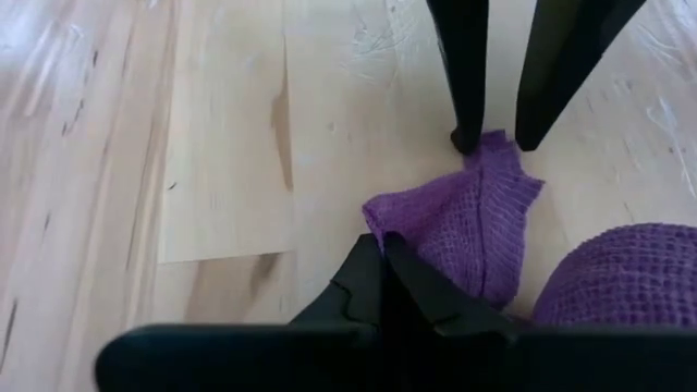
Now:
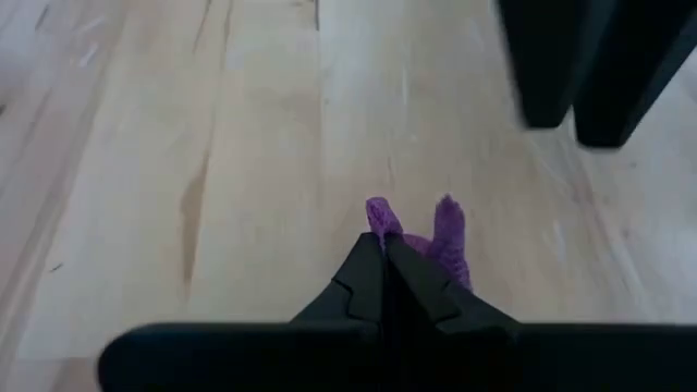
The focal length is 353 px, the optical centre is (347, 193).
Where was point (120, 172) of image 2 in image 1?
[208, 98]
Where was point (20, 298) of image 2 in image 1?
[150, 214]
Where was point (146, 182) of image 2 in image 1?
[234, 104]
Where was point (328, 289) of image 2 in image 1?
on the gripper
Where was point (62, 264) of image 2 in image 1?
[177, 182]
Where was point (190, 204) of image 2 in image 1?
[278, 119]
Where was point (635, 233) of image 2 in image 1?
out of view
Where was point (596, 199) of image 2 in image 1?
out of view
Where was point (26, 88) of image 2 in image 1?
[111, 34]
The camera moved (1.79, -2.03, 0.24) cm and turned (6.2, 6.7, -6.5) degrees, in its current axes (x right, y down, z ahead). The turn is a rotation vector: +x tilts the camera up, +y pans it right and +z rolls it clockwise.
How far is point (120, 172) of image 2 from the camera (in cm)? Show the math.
In image 1: (208, 98)
Lens distortion: small
With the camera's turn undone = (208, 98) rotated by (-6.2, -6.7, 6.5) degrees = (172, 116)
Parallax in y = 116 - 172 = -56 px
Pixels from centre = 116 - 193 = -77 px
Depth = (focal length * move down - pixels from centre * move ahead) / parallax = (353 * (-2.03) - (-77) * 0.24) / (-56) = (-716.59 - (-18.48)) / (-56) = -698.11 / (-56) = 12.5 cm
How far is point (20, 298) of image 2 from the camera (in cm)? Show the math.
In image 1: (150, 214)
Lens distortion: small
With the camera's turn undone = (150, 214) rotated by (-6.2, -6.7, 6.5) degrees = (86, 229)
Parallax in y = 229 - 298 = -69 px
Pixels from centre = 229 - 193 = 36 px
Depth = (focal length * move down - pixels from centre * move ahead) / parallax = (353 * (-2.03) - 36 * 0.24) / (-69) = (-716.59 - 8.64) / (-69) = -725.23 / (-69) = 10.5 cm
